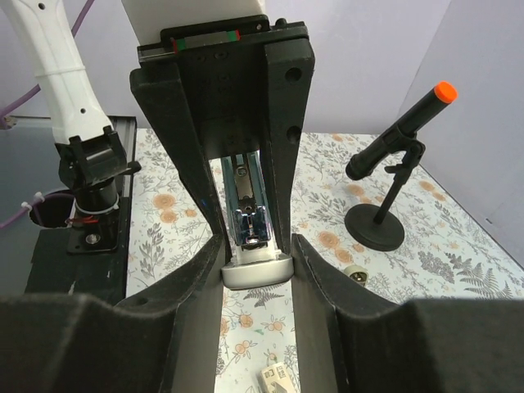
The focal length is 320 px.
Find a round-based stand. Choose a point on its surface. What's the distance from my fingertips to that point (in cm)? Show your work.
Where the fingertips would meet: pixel (259, 241), depth: about 14.9 cm
Round-based stand: pixel (385, 237), depth: about 58.4 cm
Ahead = object depth - fingertip depth = 58.4 - 14.9 = 43.5 cm
Right of the fingertips: about 22.5 cm
Down from the fingertips: about 4.8 cm
Straight-line distance = sqrt(ahead^2 + right^2 + down^2) = sqrt(43.5^2 + 22.5^2 + 4.8^2) = 49.2 cm
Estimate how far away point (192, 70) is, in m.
0.14
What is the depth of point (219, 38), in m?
0.14
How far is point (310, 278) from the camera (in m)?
0.10
